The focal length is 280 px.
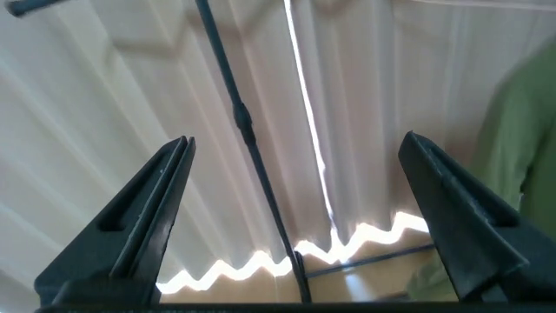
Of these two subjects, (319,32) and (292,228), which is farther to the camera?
(292,228)

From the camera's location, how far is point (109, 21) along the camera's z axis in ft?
1.877

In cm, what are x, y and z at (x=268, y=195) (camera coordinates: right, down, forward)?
(-1.1, 9.8, 70.2)

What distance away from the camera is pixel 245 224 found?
1.066 meters

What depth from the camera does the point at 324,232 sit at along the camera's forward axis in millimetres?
1072

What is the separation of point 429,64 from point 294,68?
36.0 cm

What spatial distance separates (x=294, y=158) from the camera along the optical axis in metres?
0.872

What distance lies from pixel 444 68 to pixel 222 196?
739 millimetres

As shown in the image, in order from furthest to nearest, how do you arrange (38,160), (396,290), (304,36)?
(396,290) > (38,160) > (304,36)

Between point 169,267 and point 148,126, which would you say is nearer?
point 148,126

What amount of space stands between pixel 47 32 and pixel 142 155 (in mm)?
352

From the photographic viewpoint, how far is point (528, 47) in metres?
0.742

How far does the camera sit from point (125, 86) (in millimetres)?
662

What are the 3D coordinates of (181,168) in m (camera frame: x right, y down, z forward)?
(-0.044, 0.006, 0.137)

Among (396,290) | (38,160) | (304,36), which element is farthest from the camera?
(396,290)

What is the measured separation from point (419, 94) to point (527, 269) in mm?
792

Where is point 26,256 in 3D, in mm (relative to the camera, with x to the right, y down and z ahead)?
(-868, 360, 1003)

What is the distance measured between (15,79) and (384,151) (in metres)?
0.960

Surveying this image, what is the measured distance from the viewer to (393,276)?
39.89 inches

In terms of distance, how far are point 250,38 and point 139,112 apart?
32.7cm

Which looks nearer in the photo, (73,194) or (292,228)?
(73,194)

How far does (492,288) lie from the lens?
0.093 metres

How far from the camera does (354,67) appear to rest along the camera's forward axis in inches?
27.91
